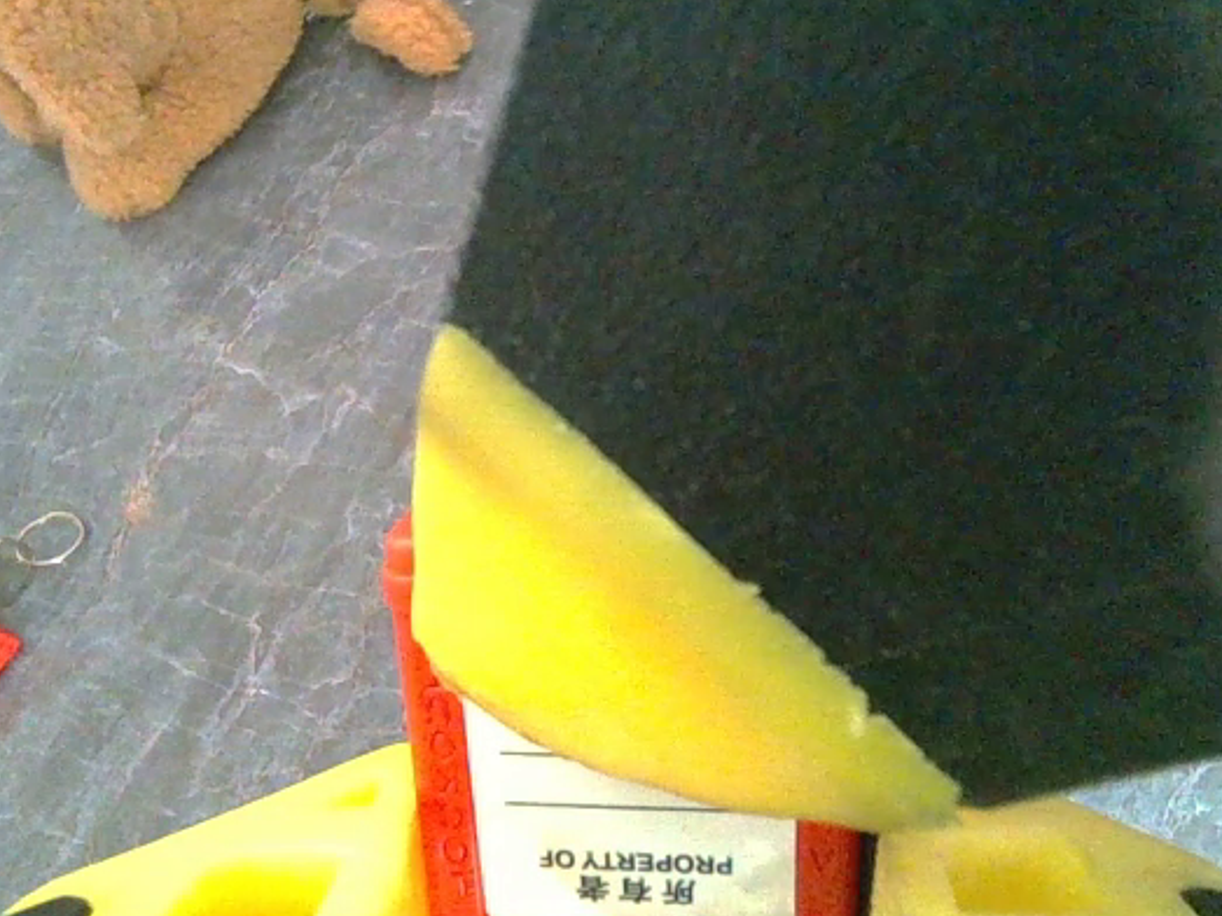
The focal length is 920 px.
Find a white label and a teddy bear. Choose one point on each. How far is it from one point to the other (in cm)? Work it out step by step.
White label: pixel (578, 844), depth ≈ 7.2 cm
Teddy bear: pixel (127, 19), depth ≈ 33.9 cm
Offset across the image ≈ 26.7 cm
Depth offset = 33.9 − 7.2 = 26.7 cm
Total distance = √(offset across the image² + depth offset²) = √(26.7² + 26.7²) = 37.8 cm
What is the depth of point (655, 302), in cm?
3.9
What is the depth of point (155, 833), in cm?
27.2
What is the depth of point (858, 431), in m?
0.039
